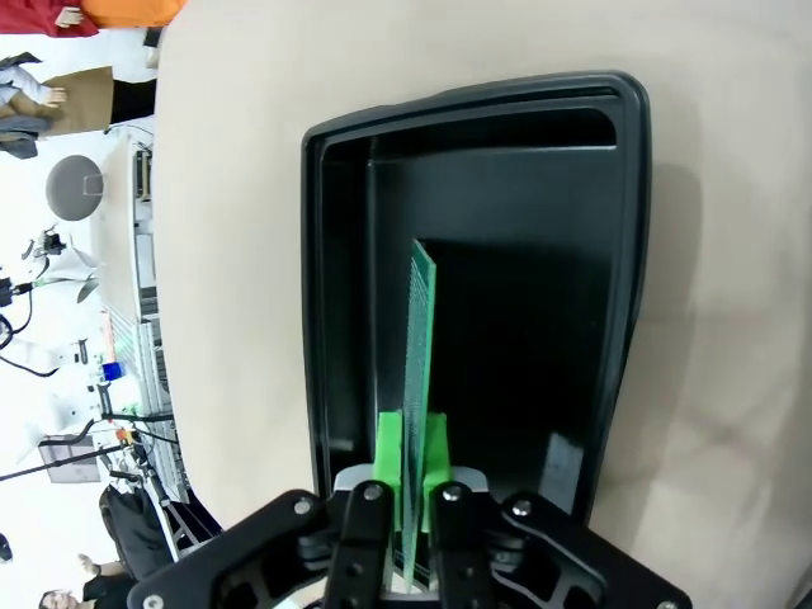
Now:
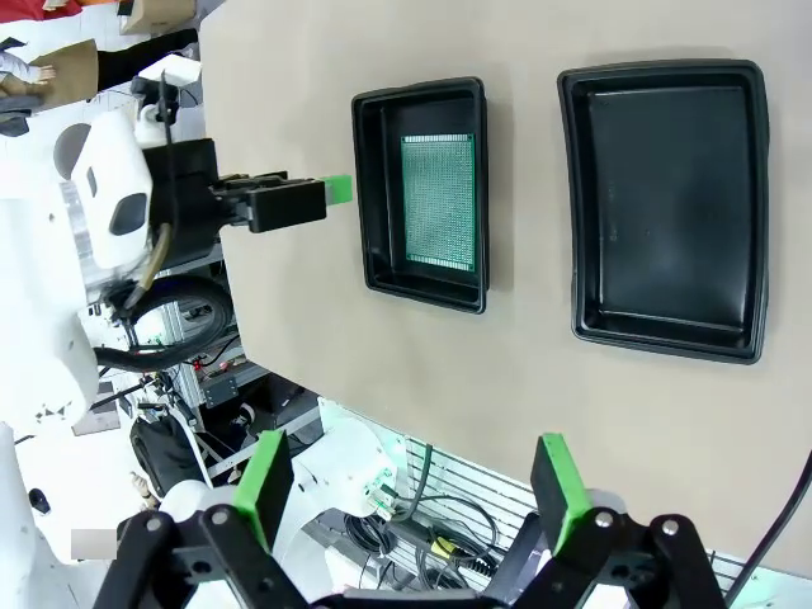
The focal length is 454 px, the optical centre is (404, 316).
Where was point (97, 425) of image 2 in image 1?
[75, 476]
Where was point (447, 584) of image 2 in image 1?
out of view
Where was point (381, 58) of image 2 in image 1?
[378, 56]
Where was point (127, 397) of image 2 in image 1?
[108, 455]
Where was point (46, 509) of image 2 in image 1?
[8, 556]
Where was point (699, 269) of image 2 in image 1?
out of view
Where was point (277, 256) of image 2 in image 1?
[215, 384]
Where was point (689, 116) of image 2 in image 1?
out of view
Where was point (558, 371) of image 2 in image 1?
out of view
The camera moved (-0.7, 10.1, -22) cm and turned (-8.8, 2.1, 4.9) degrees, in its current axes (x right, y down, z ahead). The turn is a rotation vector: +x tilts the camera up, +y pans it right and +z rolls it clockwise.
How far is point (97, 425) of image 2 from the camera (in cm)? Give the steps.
Match in image 1: (75, 476)
Lens distortion: too large to triangulate
Estimated depth ≈ 231.9 cm
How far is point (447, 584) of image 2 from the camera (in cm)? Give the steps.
Match in image 1: out of view, so can't triangulate
Estimated depth ≈ 81.7 cm
